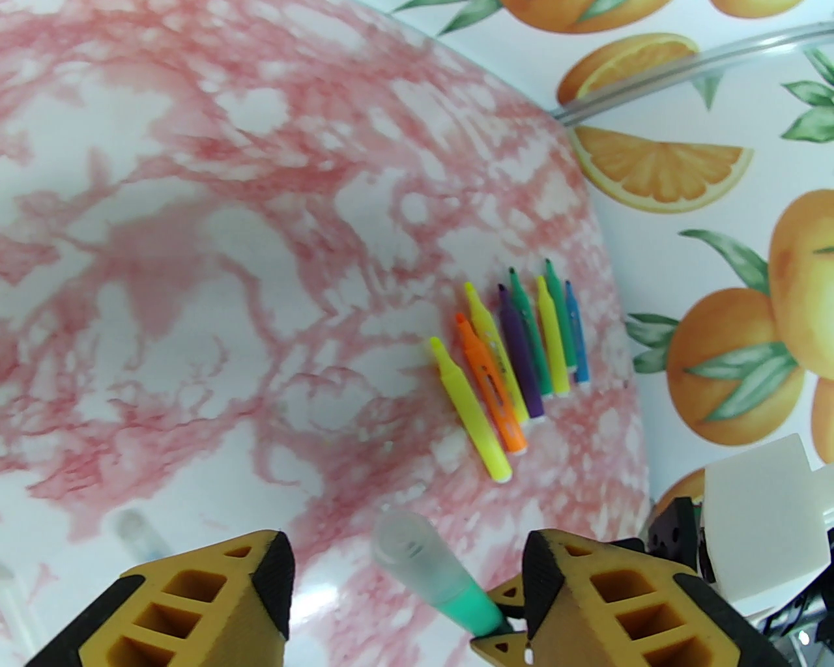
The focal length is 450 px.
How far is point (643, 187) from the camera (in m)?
0.633
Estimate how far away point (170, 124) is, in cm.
18.5
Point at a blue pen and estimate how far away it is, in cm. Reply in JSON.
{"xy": [580, 376], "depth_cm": 45.1}
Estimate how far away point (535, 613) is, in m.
0.081
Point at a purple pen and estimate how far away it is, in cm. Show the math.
Pixel: (511, 320)
Opposite edges: (501, 285), (536, 416)
Size in pixels = sqrt((536 - 501)^2 + (416 - 285)^2) = 136 px
Actual size ≈ 11.5 cm
Distance from the camera = focal length * actual size / size in pixels = 450 * 11.5 / 136 = 38.1 cm
